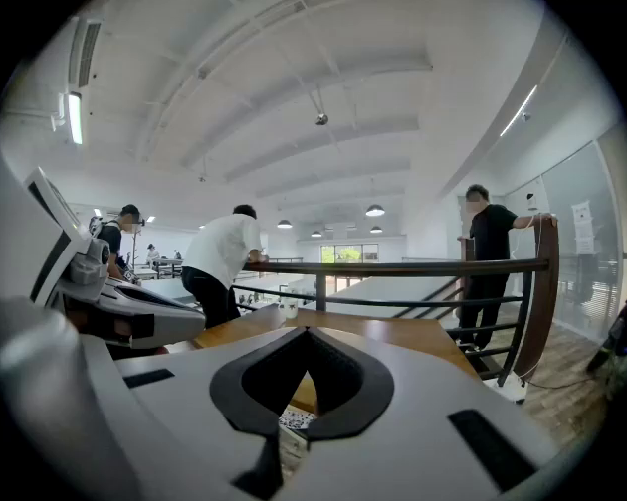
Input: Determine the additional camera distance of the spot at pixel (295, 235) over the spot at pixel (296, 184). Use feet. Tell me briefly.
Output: 3.7 feet.
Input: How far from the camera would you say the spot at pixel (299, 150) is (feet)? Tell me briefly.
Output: Depth: 10.0 feet.
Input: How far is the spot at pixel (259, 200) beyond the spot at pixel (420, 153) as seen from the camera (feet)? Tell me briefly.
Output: Close to 7.4 feet.
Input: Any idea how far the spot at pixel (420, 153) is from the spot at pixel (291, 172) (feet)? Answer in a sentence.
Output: It's about 10.3 feet.
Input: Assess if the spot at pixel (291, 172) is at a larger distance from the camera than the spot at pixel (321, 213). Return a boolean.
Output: False
